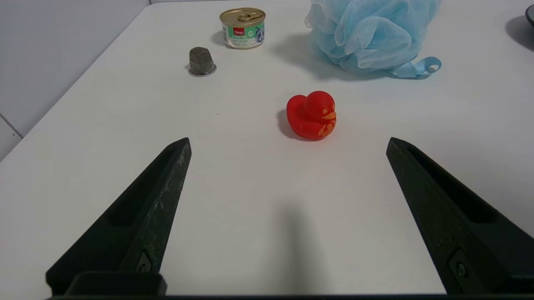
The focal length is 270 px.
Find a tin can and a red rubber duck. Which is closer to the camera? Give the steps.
Tin can: pixel (243, 20), depth ≈ 37.8 cm
Red rubber duck: pixel (310, 111), depth ≈ 23.4 cm
Comparison: 23.4 < 37.8
Answer: red rubber duck
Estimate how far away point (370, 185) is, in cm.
21.7
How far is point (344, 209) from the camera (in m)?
0.202
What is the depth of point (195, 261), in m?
0.179
